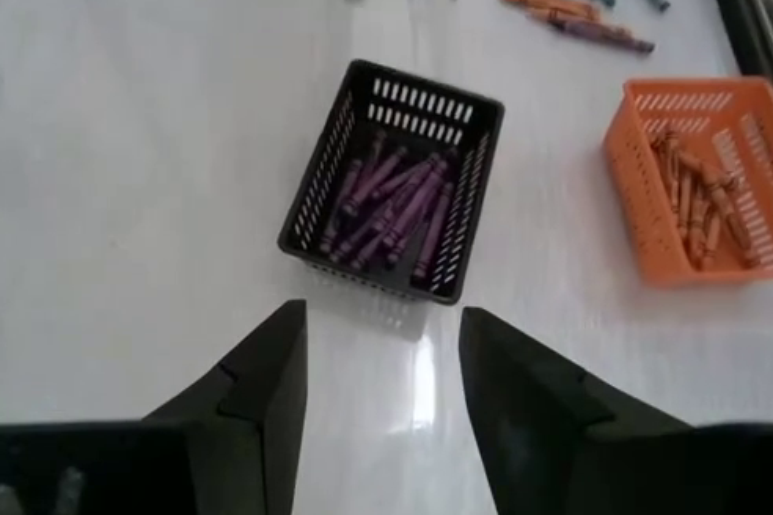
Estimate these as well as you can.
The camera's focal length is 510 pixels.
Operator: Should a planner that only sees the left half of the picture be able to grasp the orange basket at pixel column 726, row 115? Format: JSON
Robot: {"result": "no"}
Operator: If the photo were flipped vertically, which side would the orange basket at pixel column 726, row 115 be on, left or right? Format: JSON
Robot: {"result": "right"}
